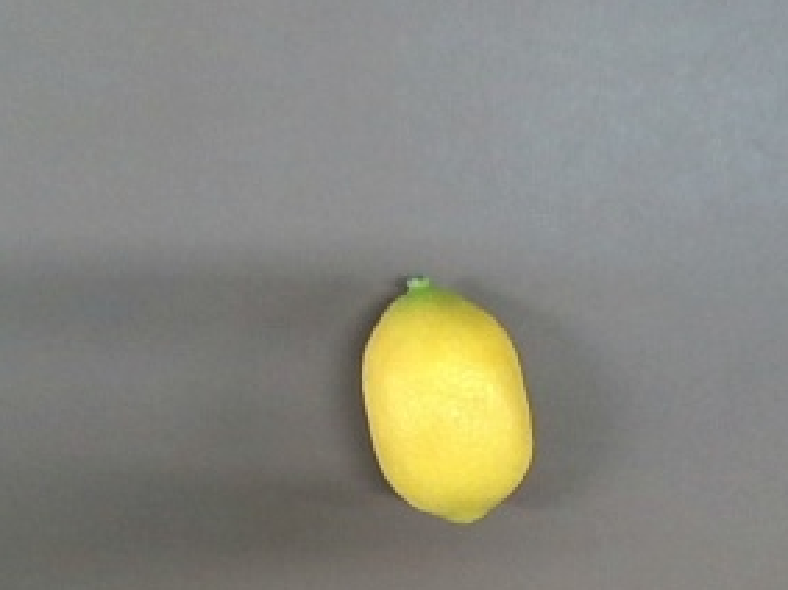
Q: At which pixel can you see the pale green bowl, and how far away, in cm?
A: Not visible.
